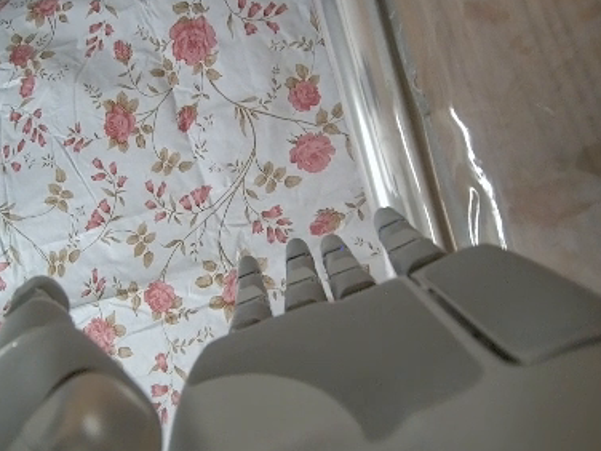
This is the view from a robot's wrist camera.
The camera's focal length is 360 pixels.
Guess how far the roll at (x=390, y=143) is from the lens. -> The roll at (x=390, y=143) is at a depth of 266 millimetres.
Could you check which is nearer to the camera, the spot at (x=582, y=29) or the spot at (x=181, y=339)? -> In the comparison between the spot at (x=582, y=29) and the spot at (x=181, y=339), the closer to the camera is the spot at (x=582, y=29).
Which has the lower depth value, the spot at (x=457, y=173) or the spot at (x=587, y=194)? -> Between the spot at (x=587, y=194) and the spot at (x=457, y=173), the nearer to the camera turns out to be the spot at (x=587, y=194).
What's the camera depth reading for the spot at (x=473, y=155)? -> The camera is separated from the spot at (x=473, y=155) by 203 millimetres.
For the spot at (x=536, y=112) and the spot at (x=21, y=179), whose distance to the camera is larger? -> Between the spot at (x=21, y=179) and the spot at (x=536, y=112), the one that lies farther from the camera is the spot at (x=21, y=179).
How far from the spot at (x=181, y=339) is the roll at (x=390, y=143)? -> Measured point to point, the roll at (x=390, y=143) and the spot at (x=181, y=339) are 407 millimetres apart.
